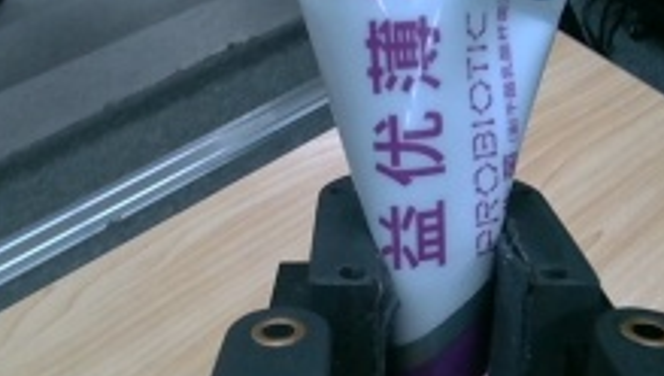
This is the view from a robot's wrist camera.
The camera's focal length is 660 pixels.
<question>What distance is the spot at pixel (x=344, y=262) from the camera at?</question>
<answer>It's roughly 81 millimetres from the lens.</answer>
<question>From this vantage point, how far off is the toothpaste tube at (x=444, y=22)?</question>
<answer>Its depth is about 74 millimetres.</answer>
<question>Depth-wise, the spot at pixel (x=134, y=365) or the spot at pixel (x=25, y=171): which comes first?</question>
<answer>the spot at pixel (x=134, y=365)</answer>
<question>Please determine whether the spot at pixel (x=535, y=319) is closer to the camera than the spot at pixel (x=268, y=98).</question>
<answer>Yes</answer>
